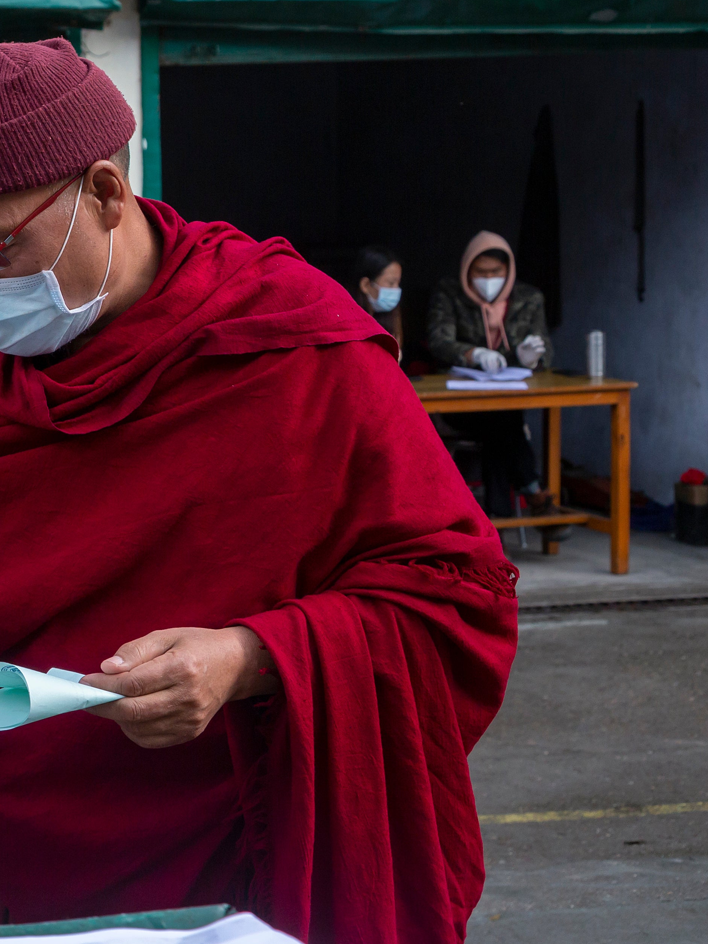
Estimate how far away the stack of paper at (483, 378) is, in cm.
1514.8
